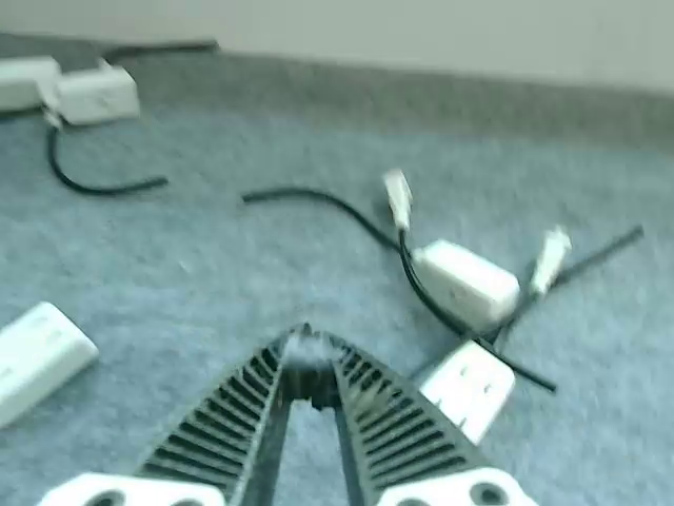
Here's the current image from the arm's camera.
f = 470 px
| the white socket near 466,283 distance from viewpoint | 236 mm. |
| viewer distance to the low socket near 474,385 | 207 mm. |
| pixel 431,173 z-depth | 342 mm. |
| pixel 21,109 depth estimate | 346 mm. |
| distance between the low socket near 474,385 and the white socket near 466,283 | 52 mm. |
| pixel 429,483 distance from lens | 77 mm. |
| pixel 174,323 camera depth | 238 mm. |
